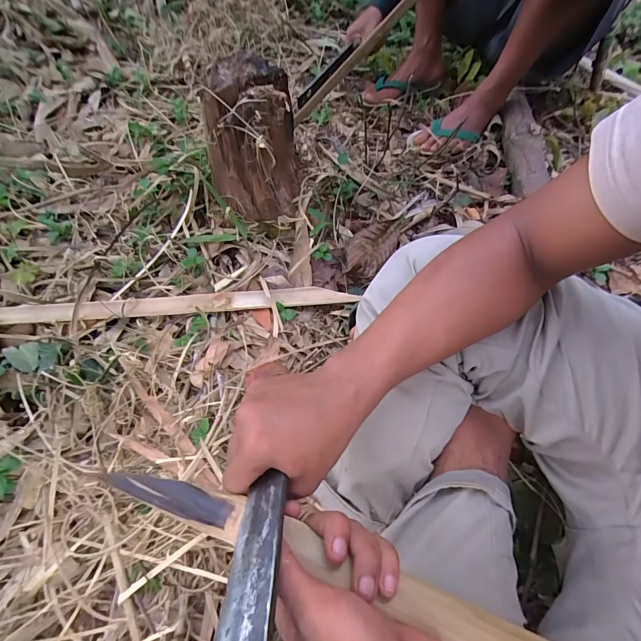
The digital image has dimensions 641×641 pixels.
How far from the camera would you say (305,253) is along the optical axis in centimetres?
60.4

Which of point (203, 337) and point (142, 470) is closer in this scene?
point (142, 470)

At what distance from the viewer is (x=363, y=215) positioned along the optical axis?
704 millimetres

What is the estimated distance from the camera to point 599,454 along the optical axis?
0.326 metres

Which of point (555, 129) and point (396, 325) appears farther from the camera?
point (555, 129)

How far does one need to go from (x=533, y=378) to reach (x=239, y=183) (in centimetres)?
50.7

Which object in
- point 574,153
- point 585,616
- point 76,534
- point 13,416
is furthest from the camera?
point 574,153

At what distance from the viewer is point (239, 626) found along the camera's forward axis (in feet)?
0.604

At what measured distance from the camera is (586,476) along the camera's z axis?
1.124 ft

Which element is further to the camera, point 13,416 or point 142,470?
point 13,416

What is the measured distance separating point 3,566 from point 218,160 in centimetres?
59.5

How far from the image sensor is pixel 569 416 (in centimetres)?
32.7

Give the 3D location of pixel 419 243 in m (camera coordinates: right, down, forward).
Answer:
(0.110, -0.085, 0.399)

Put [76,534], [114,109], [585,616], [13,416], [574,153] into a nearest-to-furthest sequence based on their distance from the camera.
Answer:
[585,616]
[76,534]
[13,416]
[574,153]
[114,109]

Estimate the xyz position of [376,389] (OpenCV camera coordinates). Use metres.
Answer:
(0.044, 0.055, 0.283)

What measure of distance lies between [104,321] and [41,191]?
37.5 cm

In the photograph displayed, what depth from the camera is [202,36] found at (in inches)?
40.05

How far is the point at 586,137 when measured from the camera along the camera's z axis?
2.754ft

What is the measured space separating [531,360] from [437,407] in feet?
0.312

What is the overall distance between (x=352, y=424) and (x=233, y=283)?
0.394 metres

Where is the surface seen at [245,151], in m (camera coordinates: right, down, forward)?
(-0.115, -0.260, 0.555)

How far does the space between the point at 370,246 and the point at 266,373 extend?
352 millimetres

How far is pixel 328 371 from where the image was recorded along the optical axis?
294 mm
